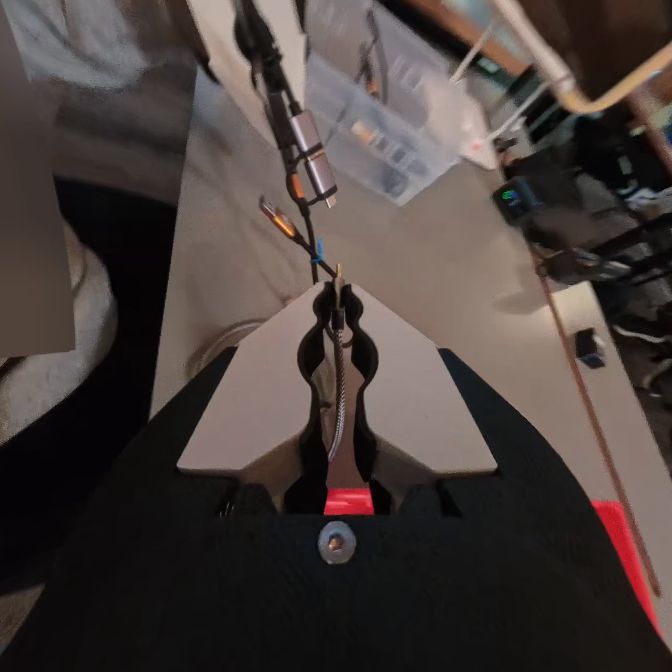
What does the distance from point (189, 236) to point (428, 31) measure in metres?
0.83

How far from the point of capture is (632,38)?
440 millimetres

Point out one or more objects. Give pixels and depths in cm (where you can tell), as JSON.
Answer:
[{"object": "braided cable", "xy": [339, 389]}, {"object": "blue tie", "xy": [319, 252]}, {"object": "small plug", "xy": [339, 283], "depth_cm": 13.9}, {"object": "orange plug", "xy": [281, 220], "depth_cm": 20.7}]

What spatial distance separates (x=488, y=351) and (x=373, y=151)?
0.30m

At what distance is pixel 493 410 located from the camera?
0.254 ft

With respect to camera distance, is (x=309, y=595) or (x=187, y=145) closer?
(x=309, y=595)

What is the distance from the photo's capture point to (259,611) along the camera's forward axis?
0.05 m

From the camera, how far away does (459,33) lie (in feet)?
2.31

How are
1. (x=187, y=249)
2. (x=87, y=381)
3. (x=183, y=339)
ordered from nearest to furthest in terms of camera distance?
(x=183, y=339) < (x=187, y=249) < (x=87, y=381)

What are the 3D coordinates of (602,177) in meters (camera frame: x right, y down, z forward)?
(1.795, -1.086, 2.120)

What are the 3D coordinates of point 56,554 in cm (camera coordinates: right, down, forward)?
(-26.4, 20.2, 32.8)

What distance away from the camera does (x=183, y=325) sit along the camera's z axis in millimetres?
272

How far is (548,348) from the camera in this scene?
514 mm

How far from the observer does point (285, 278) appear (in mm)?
332

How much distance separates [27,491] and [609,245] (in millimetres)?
2380

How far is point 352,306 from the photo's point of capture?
0.12 meters

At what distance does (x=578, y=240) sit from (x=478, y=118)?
1.094 feet

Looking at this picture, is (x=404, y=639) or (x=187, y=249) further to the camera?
(x=187, y=249)
